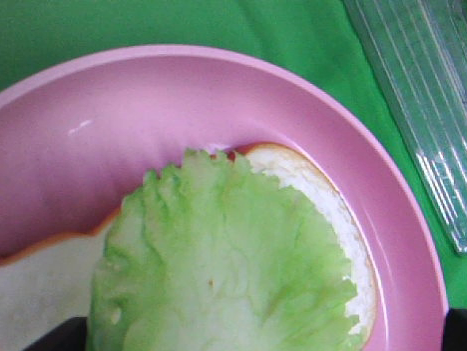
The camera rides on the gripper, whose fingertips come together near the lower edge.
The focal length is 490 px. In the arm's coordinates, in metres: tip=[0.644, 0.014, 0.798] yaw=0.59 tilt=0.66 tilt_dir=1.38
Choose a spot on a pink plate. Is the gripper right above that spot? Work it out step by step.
Pink plate: at (47, 155)
Going straight down, the gripper lands at: (207, 327)
Error right in the picture: about -0.046 m
Error up in the picture: about 0.054 m
Picture right, in the arm's axes = (cos(yaw), sin(yaw)) = (cos(0.59), sin(0.59)) = (0.831, 0.556)
Picture up, in the arm's axes = (-sin(yaw), cos(yaw)) = (-0.556, 0.831)
Move = error right * picture right + error up * picture up = -0.046 * (0.831, 0.556) + 0.054 * (-0.556, 0.831) = (-0.068, 0.019) m
Goal = tip + move = (0.644, 0.014) + (-0.068, 0.019) = (0.576, 0.033) m
Length of the move = sqrt((-0.068)^2 + 0.019^2) = 0.071 m
Lined up (within 0.02 m)? 0.071 >= 0.02, so no
